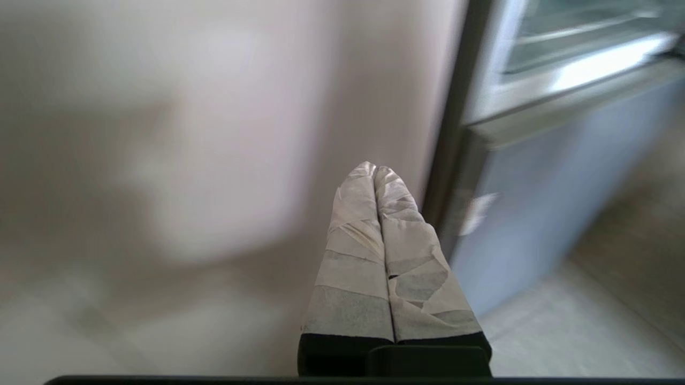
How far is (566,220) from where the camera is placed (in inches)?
33.96

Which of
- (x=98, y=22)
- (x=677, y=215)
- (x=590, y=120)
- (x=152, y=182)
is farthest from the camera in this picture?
(x=677, y=215)

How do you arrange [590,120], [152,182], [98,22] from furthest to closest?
[590,120]
[152,182]
[98,22]

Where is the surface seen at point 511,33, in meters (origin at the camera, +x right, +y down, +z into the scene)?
(0.222, -0.208, 0.452)

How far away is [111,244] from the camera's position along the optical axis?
0.38 meters

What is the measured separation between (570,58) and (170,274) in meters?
0.68

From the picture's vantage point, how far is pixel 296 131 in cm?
40.0

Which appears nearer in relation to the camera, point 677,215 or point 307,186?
point 307,186

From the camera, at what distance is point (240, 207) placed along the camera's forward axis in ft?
1.42

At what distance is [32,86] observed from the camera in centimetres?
25.6

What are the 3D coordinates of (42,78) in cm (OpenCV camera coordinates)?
(-21.8, -8.4, 25.6)

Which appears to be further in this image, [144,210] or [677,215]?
[677,215]

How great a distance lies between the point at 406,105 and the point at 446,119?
9.7 cm

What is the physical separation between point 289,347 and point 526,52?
71.8 centimetres

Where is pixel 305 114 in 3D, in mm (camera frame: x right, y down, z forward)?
(-39, -89, 392)

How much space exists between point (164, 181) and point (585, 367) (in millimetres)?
1194

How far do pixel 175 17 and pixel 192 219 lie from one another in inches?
8.63

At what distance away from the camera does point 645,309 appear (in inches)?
43.14

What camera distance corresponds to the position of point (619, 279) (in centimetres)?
117.0

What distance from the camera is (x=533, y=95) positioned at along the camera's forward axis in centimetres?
55.9

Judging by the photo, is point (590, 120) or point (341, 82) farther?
point (590, 120)

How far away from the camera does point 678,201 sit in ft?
4.57

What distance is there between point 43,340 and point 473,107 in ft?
2.06
